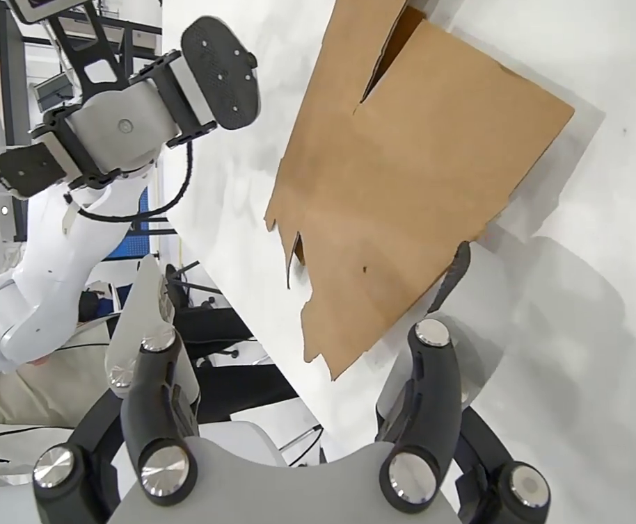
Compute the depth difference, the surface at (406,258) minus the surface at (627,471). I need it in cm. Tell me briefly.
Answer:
It's 4.9 cm farther away.
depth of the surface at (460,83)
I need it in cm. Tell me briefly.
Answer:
The camera is 11.7 cm from the surface at (460,83).
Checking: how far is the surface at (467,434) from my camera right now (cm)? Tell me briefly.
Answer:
Estimated at 8.3 cm.
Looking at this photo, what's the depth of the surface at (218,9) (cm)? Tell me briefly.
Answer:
Around 34.4 cm.
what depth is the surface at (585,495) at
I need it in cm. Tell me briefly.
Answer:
Maybe 10.3 cm.
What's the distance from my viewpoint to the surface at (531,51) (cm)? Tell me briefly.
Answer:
The depth is 10.3 cm.
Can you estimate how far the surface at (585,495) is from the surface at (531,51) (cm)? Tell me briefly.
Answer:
14.1 cm
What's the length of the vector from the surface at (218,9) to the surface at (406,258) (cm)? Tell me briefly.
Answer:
Roughly 37.4 cm in a straight line.
